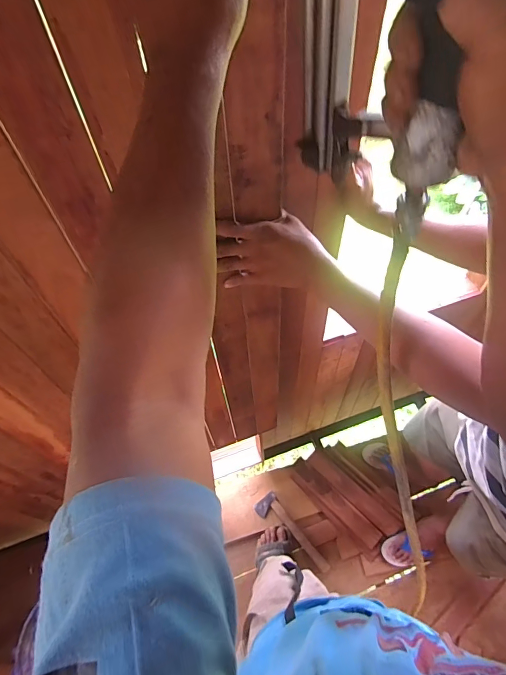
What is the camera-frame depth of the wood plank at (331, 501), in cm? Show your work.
Edges: (293, 465), (377, 547)
True span across the view ≈ 42.6 cm
Apparent span = sqrt((377 - 293)^2 + (547 - 465)^2) = 117 px
Focal length ≈ 390 px
Distance from the camera = focal length * true span / apparent span = 390 * 42.6 / 117 = 142.0 cm
